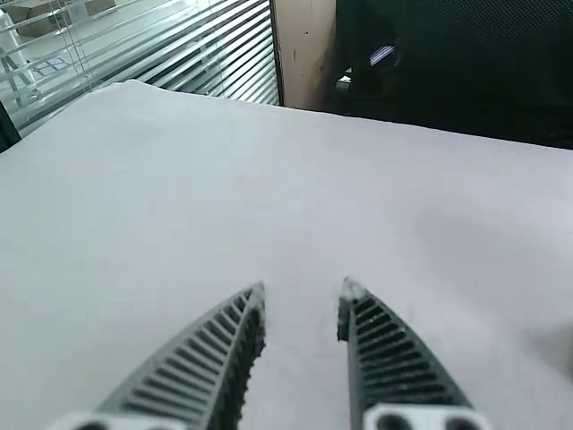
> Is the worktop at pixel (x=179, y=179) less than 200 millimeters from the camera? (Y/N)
N
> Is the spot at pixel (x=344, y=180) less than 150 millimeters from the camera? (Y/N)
N
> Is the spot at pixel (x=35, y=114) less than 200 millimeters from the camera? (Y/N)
N
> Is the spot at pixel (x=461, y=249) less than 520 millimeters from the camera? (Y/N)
Y
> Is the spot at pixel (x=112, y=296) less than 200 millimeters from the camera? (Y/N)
N
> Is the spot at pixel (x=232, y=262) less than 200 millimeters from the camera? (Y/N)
N
